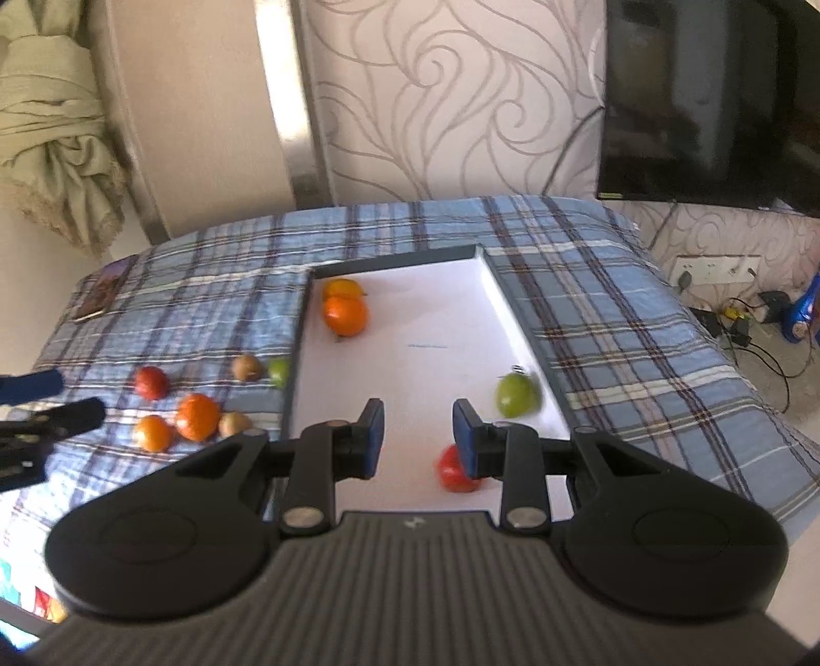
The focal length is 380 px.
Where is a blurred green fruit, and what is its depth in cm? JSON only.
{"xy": [516, 395], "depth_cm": 24.1}
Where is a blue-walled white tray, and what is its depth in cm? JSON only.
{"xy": [303, 328], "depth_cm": 30.7}
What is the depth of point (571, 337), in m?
0.312
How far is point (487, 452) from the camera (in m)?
0.091
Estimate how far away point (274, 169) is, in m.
0.561
